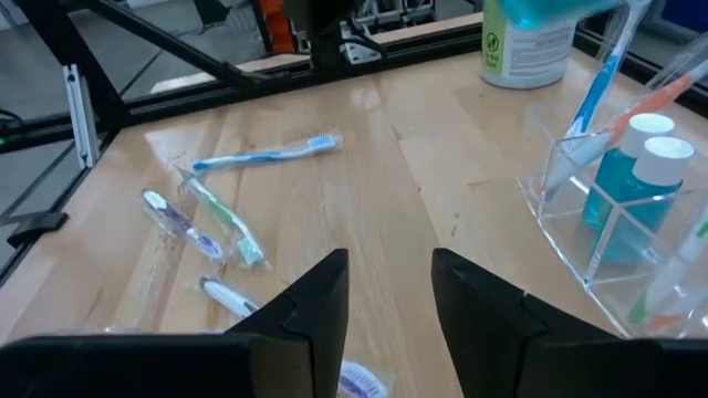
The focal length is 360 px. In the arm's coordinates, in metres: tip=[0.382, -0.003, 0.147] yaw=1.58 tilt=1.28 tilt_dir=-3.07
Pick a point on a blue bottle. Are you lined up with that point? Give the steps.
Blue bottle: at (649, 125)
Where the gripper would land, going straight down: below the picture
Error right in the picture ≈ 0.162 m
Error up in the picture ≈ 0.125 m
Picture right, in the arm's axes = (cos(yaw), sin(yaw)) = (cos(1.58), sin(1.58)) = (-0.009, 1.000)
Picture up, in the arm's axes = (-sin(yaw), cos(yaw)) = (-1.000, -0.009)
Move = error right × picture right + error up × picture up = 0.162 × (-0.009, 1.000) + 0.125 × (-1.000, -0.009) = (-0.126, 0.161) m
New position = tip + move = (0.382, -0.003) + (-0.126, 0.161) = (0.256, 0.158) m
Distance to move = √((-0.126)² + 0.161²) = 0.204 m
Lined up (within 0.02 m)? 0.204 ≥ 0.02, so no
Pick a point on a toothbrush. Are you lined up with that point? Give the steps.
Toothbrush: at (325, 143)
Where the gripper would land, going straight down: below the picture
Error right in the picture ≈ -0.069 m
Error up in the picture ≈ 0.302 m
Picture right, in the arm's axes = (cos(yaw), sin(yaw)) = (cos(1.58), sin(1.58)) = (-0.009, 1.000)
Picture up, in the arm's axes = (-sin(yaw), cos(yaw)) = (-1.000, -0.009)
Move = error right × picture right + error up × picture up = -0.069 × (-0.009, 1.000) + 0.302 × (-1.000, -0.009) = (-0.301, -0.072) m
New position = tip + move = (0.382, -0.003) + (-0.301, -0.072) = (0.081, -0.075) m
Distance to move = √((-0.301)² + (-0.072)²) = 0.309 m
Lined up (within 0.02 m)? 0.309 ≥ 0.02, so no
